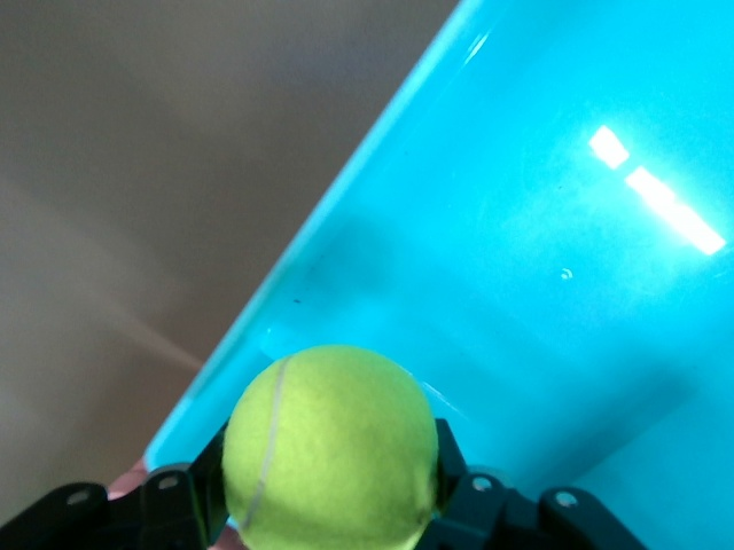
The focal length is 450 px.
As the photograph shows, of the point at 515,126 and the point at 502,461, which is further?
the point at 502,461

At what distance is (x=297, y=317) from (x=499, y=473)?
0.14 m

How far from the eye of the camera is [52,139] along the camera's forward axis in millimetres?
216

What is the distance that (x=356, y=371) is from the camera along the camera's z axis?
133 mm

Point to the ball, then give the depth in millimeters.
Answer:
(330,450), 117 millimeters

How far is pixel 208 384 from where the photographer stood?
23.6cm

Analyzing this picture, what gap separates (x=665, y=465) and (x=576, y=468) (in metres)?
0.04

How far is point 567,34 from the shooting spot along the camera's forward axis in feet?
0.52

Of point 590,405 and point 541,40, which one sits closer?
point 541,40

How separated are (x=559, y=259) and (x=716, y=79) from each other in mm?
83

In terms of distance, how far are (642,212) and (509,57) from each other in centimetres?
8.1

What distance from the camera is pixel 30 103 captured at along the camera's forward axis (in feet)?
0.70

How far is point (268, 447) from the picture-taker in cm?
11.9

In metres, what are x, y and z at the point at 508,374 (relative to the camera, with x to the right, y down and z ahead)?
(0.068, 0.048, 0.218)

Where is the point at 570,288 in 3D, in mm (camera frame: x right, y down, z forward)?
(88, 5, 195)

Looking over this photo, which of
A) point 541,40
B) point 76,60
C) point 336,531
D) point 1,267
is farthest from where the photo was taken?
point 1,267

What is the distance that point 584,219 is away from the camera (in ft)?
0.60

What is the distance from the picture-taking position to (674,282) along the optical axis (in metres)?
0.18
